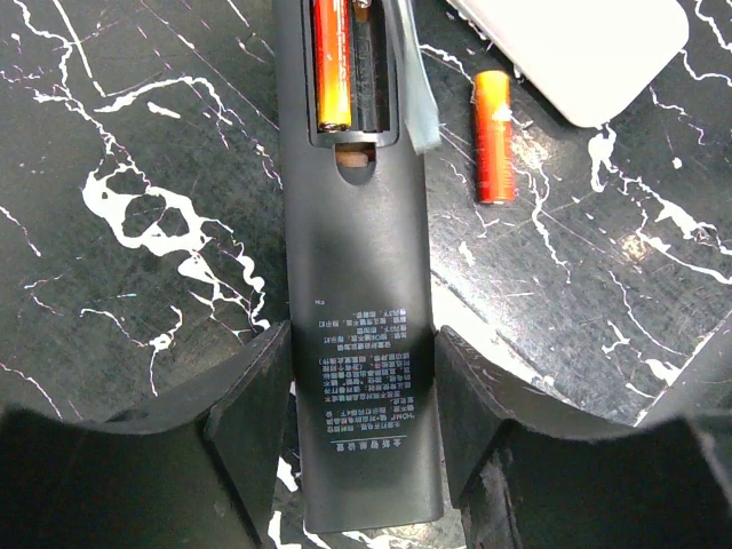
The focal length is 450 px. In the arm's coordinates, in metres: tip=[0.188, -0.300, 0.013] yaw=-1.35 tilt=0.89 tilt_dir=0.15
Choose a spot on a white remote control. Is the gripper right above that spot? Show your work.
White remote control: at (590, 54)
Spot straight below the gripper: (361, 336)
Gap right in the image: about 0.072 m
Gap up in the image: about 0.092 m
Image right, in the arm's axes = (cos(yaw), sin(yaw)) = (cos(-1.35), sin(-1.35)) = (0.219, -0.976)
Image up, in the arm's axes = (-sin(yaw), cos(yaw)) = (0.976, 0.219)
Move = gap right * image right + gap up * image up = 0.072 * (0.219, -0.976) + 0.092 * (0.976, 0.219) = (0.106, -0.050) m
Goal = tip + move = (0.188, -0.300) + (0.106, -0.050) = (0.294, -0.350) m
Length of the move = sqrt(0.106^2 + (-0.050)^2) = 0.117 m
Lined up (within 0.02 m)? 0.117 >= 0.02, so no
